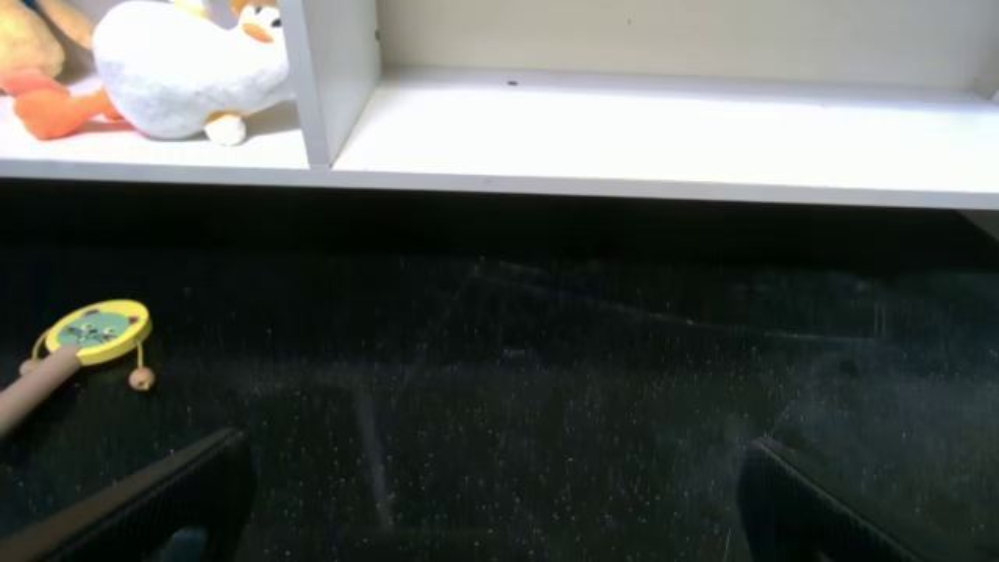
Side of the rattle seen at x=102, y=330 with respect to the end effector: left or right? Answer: left
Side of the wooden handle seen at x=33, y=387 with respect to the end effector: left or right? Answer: left
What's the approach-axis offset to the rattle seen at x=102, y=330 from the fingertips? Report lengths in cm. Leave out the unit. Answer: 16.9
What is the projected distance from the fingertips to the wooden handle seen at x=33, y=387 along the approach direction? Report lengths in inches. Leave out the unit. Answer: 4.9
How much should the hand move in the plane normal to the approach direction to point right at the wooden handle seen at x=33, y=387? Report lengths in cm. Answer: left 23.6, then down 9.3
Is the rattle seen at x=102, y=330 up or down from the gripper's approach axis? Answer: down
